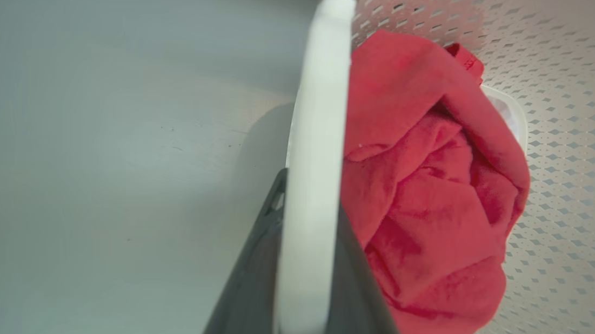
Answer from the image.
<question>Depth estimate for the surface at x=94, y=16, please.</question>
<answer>approx. 220 millimetres</answer>
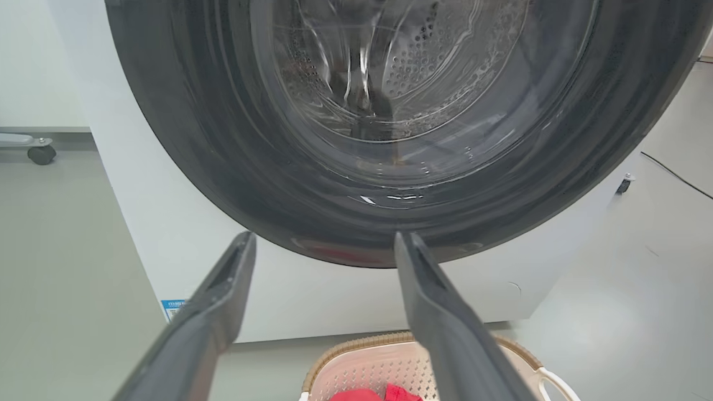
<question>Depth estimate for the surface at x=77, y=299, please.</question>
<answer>approx. 542 millimetres</answer>
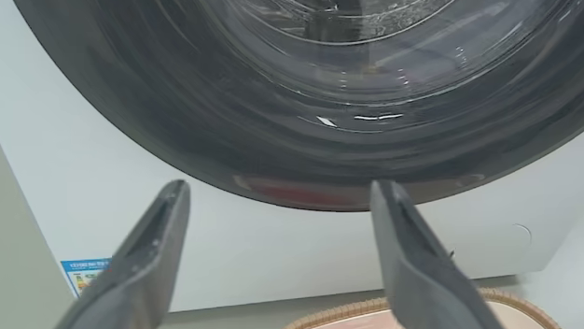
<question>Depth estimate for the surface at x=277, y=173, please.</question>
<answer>approx. 387 millimetres</answer>
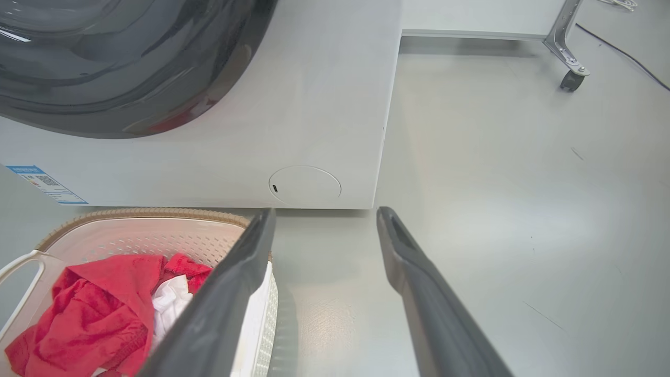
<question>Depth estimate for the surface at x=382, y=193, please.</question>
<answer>approx. 508 millimetres</answer>
